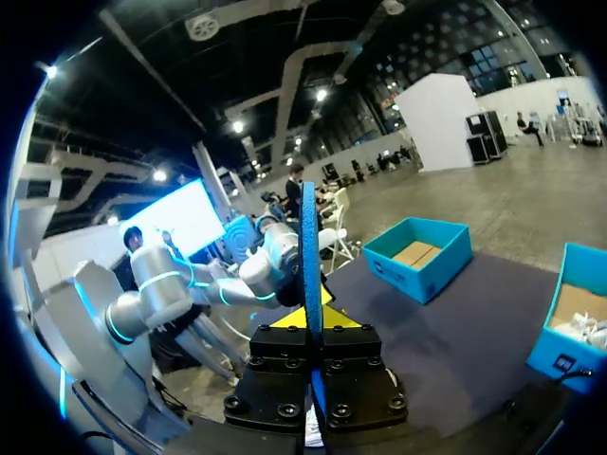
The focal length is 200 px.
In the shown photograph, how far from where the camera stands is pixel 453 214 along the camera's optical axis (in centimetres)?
250.9

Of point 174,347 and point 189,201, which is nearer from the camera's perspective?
point 189,201

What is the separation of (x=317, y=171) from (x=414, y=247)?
6194 mm

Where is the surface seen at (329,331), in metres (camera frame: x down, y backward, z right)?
(0.046, -0.086, 0.006)

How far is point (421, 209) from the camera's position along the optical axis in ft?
10.747

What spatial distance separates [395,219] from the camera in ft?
11.212

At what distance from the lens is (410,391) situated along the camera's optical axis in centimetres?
32.0

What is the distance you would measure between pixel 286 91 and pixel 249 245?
4942mm

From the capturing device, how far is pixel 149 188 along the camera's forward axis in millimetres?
4307

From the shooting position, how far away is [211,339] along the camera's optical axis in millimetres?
1362

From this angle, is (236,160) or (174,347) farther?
(236,160)

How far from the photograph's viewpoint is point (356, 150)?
21.939 feet

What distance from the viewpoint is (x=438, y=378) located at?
0.308 meters

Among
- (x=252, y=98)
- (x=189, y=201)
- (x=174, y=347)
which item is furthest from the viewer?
(x=252, y=98)

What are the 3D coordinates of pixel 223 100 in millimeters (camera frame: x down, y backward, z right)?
(-3676, -4169, -2579)

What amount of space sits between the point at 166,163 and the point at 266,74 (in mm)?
3998

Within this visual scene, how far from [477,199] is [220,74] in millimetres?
6099

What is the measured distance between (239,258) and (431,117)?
6113mm

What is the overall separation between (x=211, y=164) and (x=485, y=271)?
6.662m

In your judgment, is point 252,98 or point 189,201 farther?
point 252,98

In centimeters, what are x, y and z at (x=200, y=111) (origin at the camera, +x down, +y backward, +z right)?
(-334.8, -404.9, -319.4)

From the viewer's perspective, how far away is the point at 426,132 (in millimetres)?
4830

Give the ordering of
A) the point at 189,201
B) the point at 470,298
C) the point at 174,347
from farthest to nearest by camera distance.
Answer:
the point at 174,347, the point at 189,201, the point at 470,298
